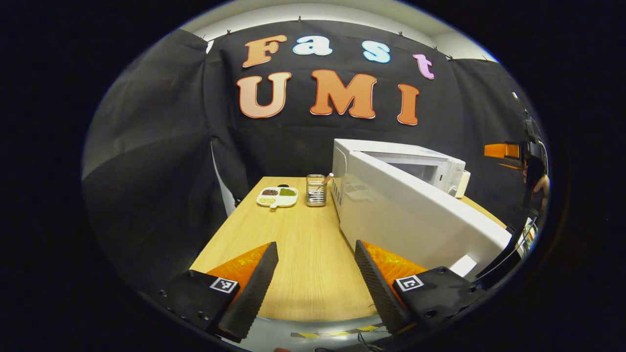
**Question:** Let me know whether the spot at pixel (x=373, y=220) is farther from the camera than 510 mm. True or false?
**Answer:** false

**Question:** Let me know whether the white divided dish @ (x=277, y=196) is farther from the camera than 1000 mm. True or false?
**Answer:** false

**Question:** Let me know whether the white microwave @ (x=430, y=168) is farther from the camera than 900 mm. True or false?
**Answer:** false

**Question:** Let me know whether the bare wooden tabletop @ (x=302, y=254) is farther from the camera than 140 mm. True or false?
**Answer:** true

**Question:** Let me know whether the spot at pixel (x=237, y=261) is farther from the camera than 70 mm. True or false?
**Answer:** true

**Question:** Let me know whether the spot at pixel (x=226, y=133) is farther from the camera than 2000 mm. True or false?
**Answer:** false

